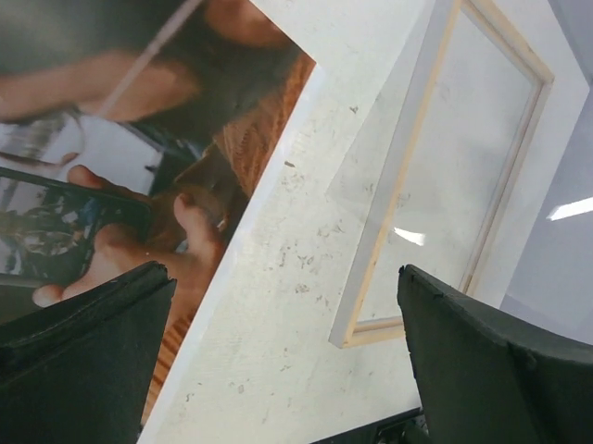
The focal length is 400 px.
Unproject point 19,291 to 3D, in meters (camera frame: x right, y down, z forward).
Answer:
(-0.175, 0.044, 0.250)

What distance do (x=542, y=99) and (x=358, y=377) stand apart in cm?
55.3

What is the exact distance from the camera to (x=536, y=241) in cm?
89.0

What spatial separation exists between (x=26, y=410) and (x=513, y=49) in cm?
66.3

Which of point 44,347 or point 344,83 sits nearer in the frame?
point 44,347

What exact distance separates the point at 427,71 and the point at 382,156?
11.1 centimetres

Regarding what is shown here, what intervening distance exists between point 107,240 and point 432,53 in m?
0.39

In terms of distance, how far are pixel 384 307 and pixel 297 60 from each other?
0.36 meters

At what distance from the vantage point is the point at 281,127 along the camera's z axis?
34.0 cm

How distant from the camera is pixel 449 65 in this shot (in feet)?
1.57

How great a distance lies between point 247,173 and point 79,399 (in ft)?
0.85

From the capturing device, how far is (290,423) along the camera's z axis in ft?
1.62

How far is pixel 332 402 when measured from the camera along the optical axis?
54.1 cm

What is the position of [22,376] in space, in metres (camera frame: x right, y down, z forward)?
(-0.048, 0.027, 0.069)

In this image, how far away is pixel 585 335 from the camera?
2.638ft

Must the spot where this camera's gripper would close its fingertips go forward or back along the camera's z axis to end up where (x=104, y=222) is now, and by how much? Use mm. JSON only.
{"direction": "forward", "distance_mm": 122}

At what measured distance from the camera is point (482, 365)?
0.262ft

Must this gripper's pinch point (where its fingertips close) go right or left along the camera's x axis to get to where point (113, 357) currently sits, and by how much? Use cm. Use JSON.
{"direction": "left", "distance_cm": 4.2}

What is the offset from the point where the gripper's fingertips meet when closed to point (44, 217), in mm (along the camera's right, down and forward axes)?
(-151, -21, 98)

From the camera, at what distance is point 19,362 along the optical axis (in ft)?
0.23

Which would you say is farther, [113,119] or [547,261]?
[547,261]

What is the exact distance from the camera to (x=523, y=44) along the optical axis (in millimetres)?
572

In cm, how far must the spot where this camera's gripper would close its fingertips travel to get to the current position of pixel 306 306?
30.4

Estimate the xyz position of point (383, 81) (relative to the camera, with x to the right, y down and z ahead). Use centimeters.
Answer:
(8.9, -14.4, 41.2)

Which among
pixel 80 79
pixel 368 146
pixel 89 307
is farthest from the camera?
pixel 368 146

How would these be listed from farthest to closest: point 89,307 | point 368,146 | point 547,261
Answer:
point 547,261 > point 368,146 > point 89,307

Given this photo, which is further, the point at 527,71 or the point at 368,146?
the point at 527,71
